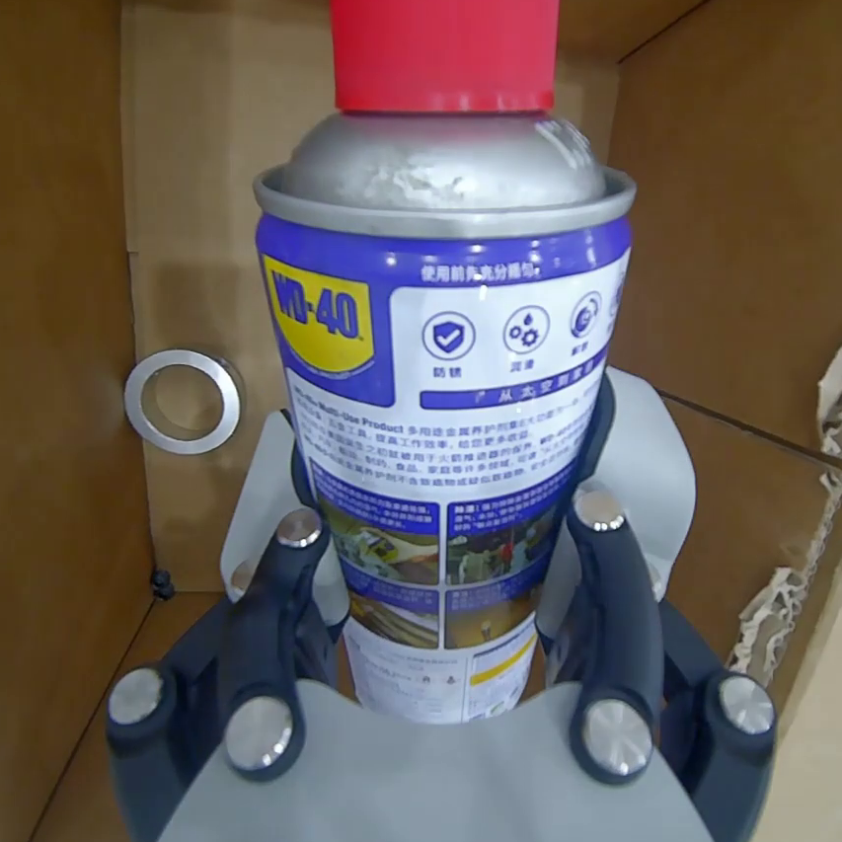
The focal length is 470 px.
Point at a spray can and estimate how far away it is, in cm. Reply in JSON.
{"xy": [441, 303], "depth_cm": 6.2}
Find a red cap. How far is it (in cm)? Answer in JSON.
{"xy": [441, 8], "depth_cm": 5.6}
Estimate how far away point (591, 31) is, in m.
0.190
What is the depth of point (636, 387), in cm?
10.0
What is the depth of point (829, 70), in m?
0.115
